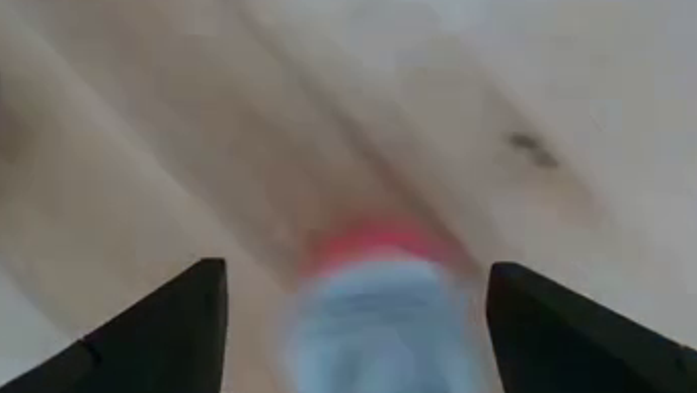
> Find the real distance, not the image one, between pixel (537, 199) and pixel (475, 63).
3.1 cm or so.
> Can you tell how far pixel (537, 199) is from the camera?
Pixel (537, 199) sits about 13.8 cm away.
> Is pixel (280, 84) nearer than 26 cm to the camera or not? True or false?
True
